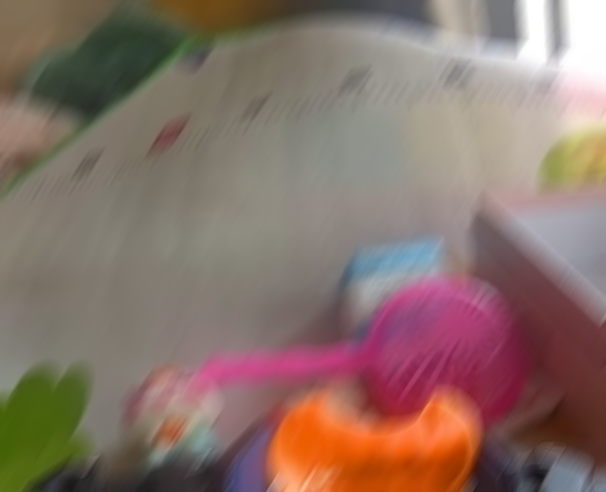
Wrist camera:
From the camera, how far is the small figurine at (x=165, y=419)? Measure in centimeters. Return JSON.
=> {"result_cm": 23.1}
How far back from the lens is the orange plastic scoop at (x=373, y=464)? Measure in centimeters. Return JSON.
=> {"result_cm": 11.8}
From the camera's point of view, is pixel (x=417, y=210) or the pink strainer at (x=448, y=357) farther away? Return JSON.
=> {"result": "pixel (x=417, y=210)"}
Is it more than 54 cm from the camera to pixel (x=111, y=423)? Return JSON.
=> {"result": false}
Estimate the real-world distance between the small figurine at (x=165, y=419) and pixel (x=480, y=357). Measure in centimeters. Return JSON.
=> {"result_cm": 15.2}
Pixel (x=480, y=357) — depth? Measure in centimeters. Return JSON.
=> {"result_cm": 22.7}
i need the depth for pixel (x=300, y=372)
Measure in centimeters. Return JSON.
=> {"result_cm": 24.3}
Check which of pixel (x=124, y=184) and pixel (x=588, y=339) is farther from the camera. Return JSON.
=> {"result": "pixel (x=124, y=184)"}
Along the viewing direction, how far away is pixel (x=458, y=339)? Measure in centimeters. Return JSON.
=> {"result_cm": 23.0}
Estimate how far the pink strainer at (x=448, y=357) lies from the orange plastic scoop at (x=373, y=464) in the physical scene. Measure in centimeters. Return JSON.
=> {"result_cm": 12.2}
